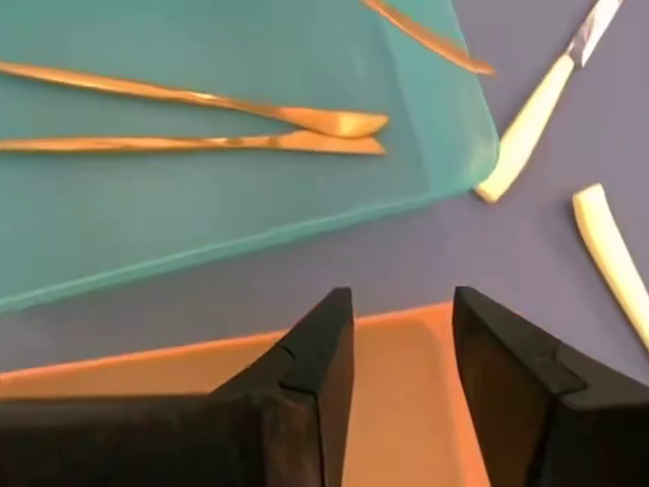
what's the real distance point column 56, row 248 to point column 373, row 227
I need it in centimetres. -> 16.3 centimetres.
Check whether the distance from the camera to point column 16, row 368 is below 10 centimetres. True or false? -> False.
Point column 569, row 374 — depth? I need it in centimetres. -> 6.3 centimetres.
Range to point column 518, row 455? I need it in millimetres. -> 69 millimetres.
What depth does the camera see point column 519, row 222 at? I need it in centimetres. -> 25.1 centimetres.
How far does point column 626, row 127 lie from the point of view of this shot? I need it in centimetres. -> 26.8 centimetres.
